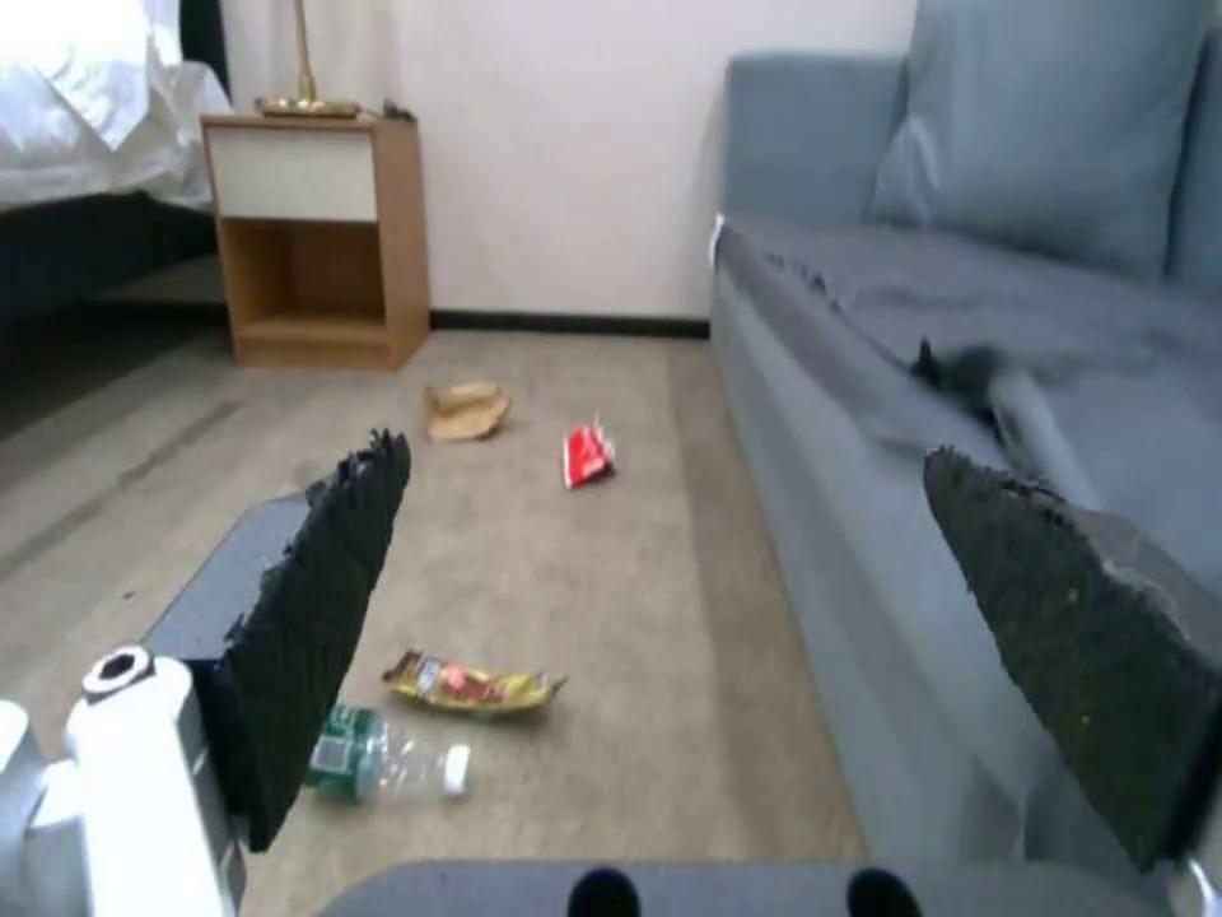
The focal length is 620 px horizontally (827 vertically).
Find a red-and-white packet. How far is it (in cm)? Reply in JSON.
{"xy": [587, 447], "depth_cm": 115.7}
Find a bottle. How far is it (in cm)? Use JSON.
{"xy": [363, 762], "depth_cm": 56.4}
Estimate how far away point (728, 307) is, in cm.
120.6
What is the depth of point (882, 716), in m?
0.518
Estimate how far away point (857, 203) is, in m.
1.522
